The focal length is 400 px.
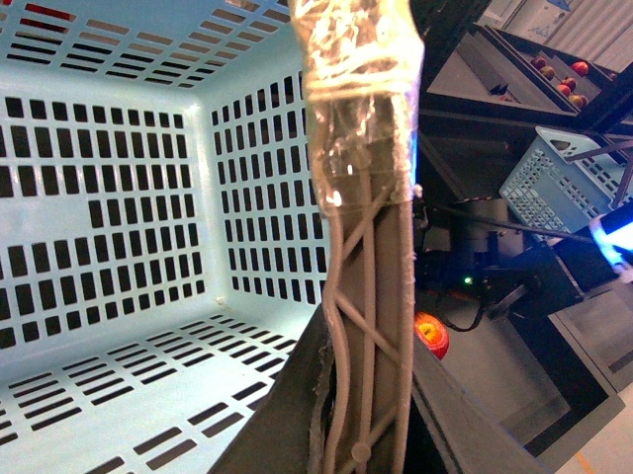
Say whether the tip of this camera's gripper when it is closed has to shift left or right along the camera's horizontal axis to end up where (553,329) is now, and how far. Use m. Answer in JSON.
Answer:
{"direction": "right", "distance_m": 0.426}

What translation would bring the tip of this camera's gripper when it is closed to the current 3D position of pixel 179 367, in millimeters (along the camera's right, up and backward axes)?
(-105, -69, -171)

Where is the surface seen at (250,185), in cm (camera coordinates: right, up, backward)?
(-5.4, 4.7, -32.7)

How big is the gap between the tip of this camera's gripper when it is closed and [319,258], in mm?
190

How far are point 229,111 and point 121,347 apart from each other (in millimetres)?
209

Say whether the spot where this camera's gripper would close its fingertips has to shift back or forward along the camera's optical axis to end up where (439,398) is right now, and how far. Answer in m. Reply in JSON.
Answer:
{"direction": "back", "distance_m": 0.035}

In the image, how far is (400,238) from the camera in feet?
0.223

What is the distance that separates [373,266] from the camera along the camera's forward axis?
0.068 meters

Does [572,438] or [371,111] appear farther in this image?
[572,438]

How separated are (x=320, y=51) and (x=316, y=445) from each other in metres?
0.068

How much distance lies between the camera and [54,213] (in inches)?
11.06

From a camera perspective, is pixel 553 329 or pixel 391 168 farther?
pixel 553 329

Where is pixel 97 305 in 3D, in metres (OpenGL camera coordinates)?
(-0.168, -0.049, -0.300)

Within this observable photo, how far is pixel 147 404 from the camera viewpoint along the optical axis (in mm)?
237

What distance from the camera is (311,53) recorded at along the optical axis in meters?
0.073

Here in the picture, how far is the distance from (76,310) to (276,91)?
0.221 metres

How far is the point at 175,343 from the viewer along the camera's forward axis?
0.308 m

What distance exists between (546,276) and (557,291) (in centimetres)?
2.0

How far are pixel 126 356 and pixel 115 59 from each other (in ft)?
0.696

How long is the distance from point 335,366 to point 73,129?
0.987 ft

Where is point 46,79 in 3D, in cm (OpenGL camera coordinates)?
(-18.8, 11.4, -27.4)

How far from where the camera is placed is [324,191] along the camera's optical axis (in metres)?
0.071

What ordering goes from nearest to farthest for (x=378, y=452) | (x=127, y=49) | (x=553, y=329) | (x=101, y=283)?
(x=378, y=452)
(x=127, y=49)
(x=101, y=283)
(x=553, y=329)

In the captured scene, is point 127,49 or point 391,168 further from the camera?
point 127,49

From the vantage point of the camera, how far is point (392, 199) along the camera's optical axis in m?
0.068

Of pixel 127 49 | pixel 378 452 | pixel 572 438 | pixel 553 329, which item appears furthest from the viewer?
pixel 553 329

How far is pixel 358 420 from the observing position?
0.069m
